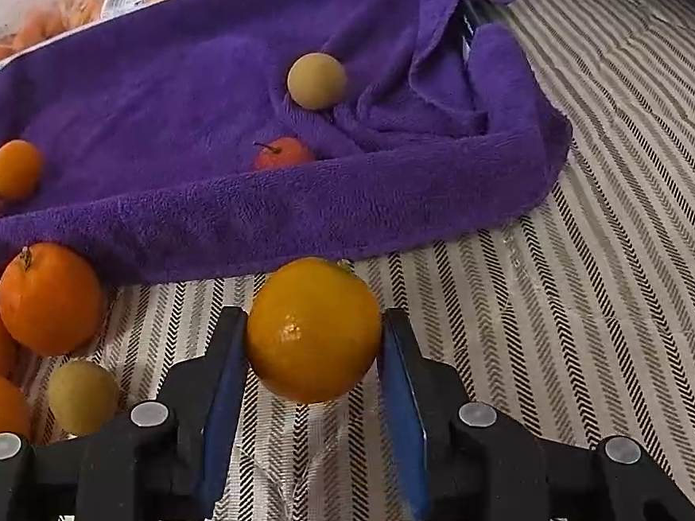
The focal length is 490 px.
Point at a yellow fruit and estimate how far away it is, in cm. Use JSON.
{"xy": [314, 324], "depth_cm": 10.5}
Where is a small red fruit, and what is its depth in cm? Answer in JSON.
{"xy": [274, 153], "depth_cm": 18.0}
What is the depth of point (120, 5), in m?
0.392
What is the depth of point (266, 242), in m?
0.161
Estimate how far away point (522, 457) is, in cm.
6.4
